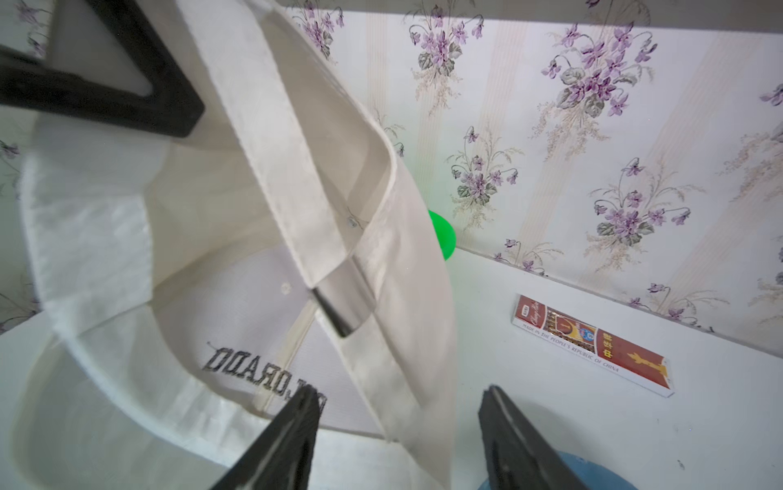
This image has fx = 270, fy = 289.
The off-center distance of the red printed carton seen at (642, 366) from the gripper centerline is 12.5 inches right.
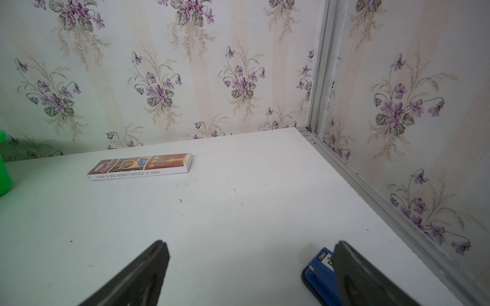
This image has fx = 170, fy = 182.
The off-center distance of the red carton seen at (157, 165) from the gripper centerline is 7.3 inches left.
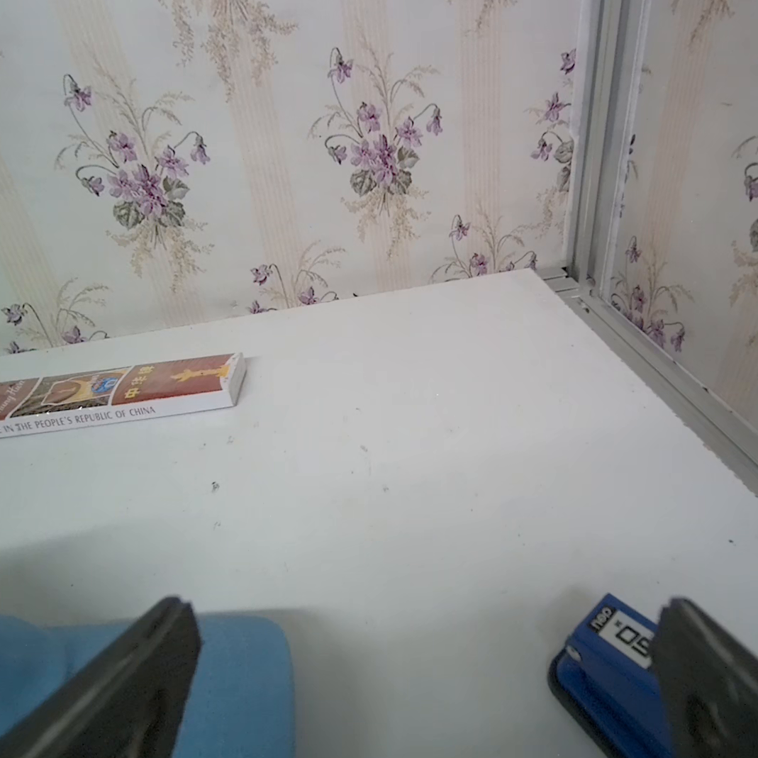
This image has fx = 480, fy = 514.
The off-center distance of the box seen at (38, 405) from the gripper centerline is 10.8 inches left.
